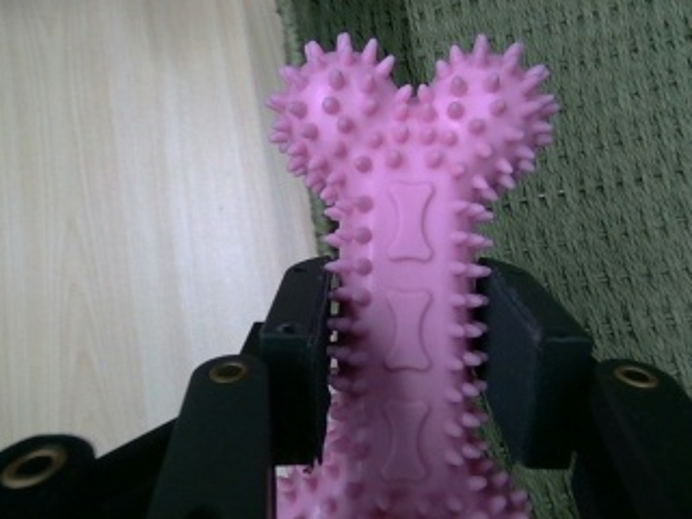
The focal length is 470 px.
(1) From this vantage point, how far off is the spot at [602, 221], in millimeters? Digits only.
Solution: 250
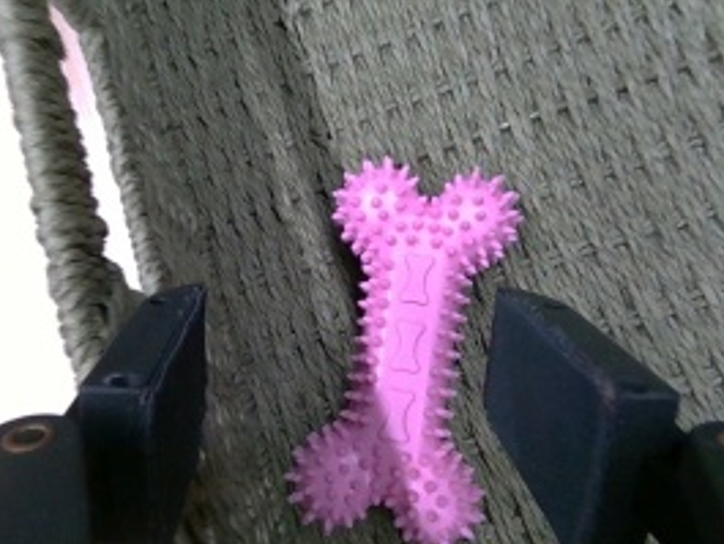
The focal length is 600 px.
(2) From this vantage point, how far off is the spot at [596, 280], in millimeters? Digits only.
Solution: 210
